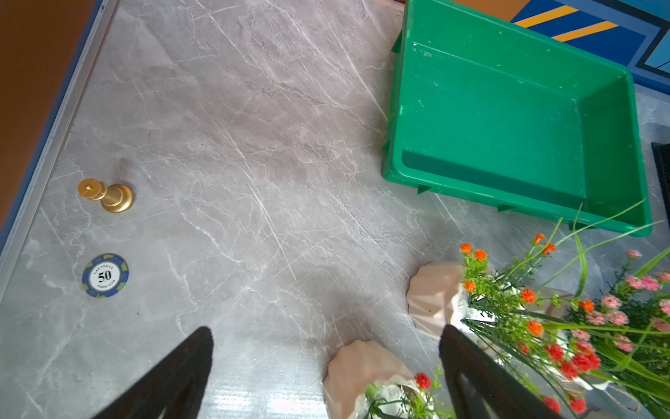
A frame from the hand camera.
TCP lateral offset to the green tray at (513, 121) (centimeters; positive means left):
-29.6
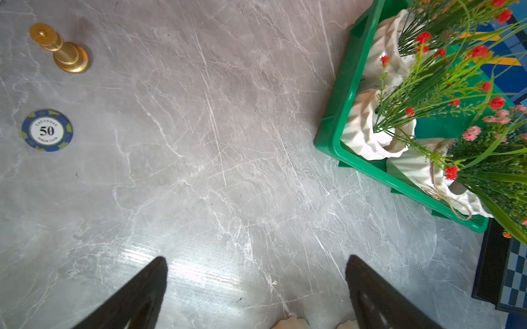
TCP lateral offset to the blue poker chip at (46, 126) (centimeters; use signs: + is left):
21.9
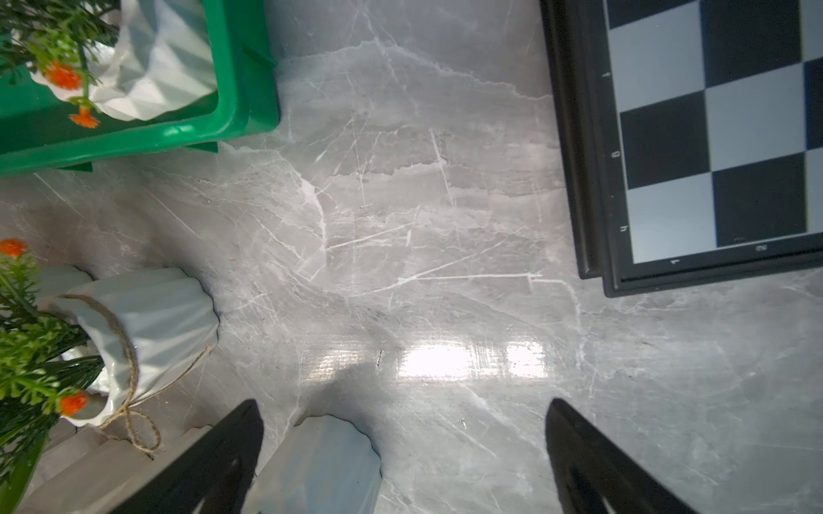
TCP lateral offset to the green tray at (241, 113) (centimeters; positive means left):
8.9
